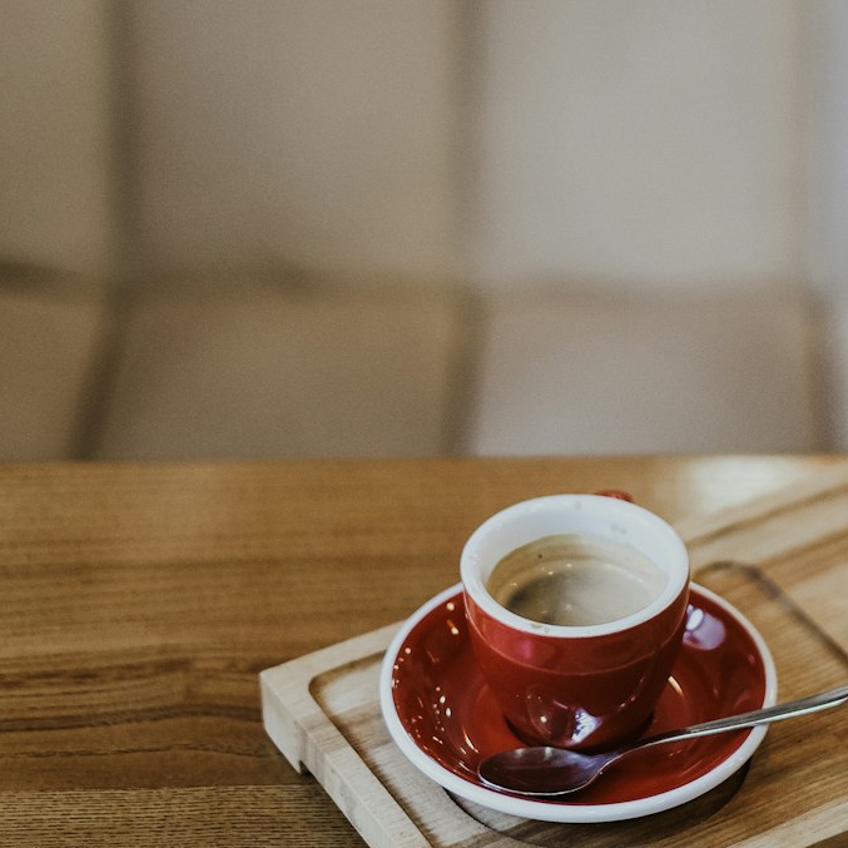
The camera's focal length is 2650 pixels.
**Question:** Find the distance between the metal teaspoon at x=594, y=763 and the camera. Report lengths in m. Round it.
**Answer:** 0.77 m.

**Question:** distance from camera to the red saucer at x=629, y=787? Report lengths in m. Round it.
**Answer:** 0.76 m.

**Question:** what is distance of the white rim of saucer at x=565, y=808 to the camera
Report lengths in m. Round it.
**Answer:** 0.74 m.

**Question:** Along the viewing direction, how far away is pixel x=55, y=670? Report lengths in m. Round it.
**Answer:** 0.87 m.

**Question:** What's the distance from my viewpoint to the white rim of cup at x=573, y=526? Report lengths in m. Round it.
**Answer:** 0.81 m.

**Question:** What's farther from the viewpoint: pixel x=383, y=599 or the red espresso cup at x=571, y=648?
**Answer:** Pixel x=383, y=599.

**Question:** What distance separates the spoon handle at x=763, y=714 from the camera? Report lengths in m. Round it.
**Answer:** 0.77 m.

